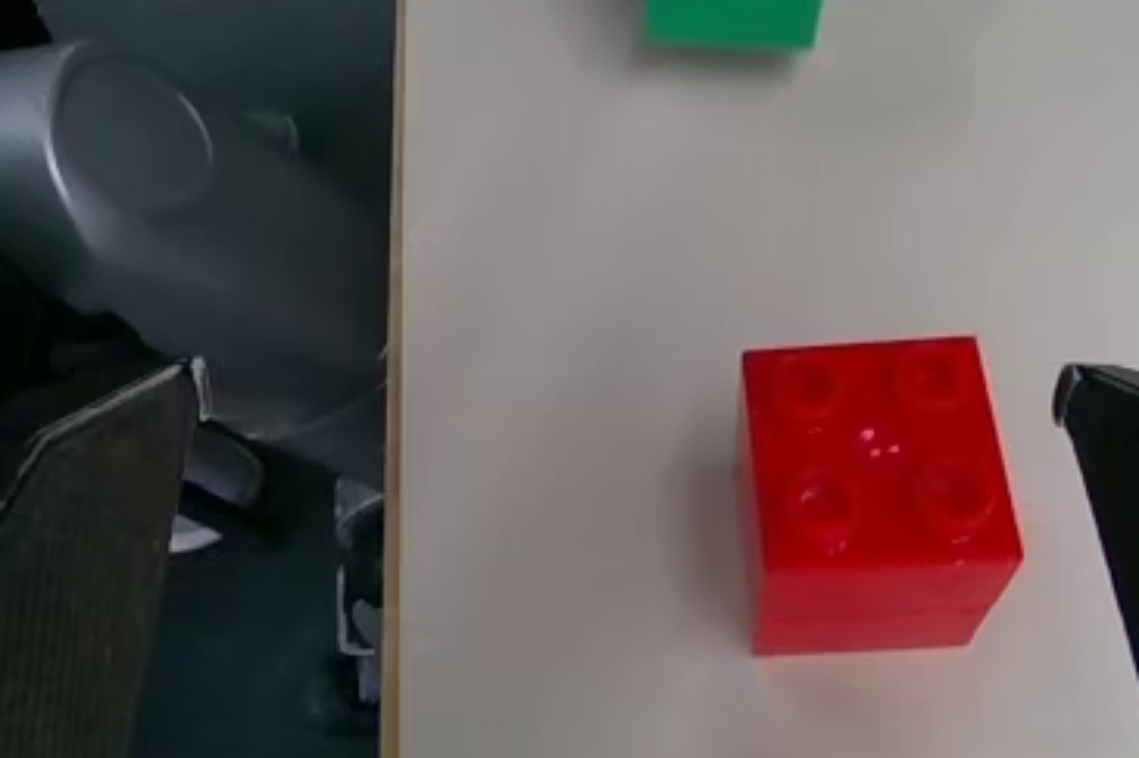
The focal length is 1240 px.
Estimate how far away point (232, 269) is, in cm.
39.9
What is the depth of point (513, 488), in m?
0.19
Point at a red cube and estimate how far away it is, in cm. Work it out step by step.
Position in the image: (875, 494)
Edge pixels: (744, 504), (1005, 487)
Size in the image = √((1005 - 744)² + (504 - 487)²) = 262 px
Actual size ≈ 3.1 cm
Depth = focal length × actual size / size in the image = 1240 × 3.1 / 262 = 14.7 cm
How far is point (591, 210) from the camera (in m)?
0.22
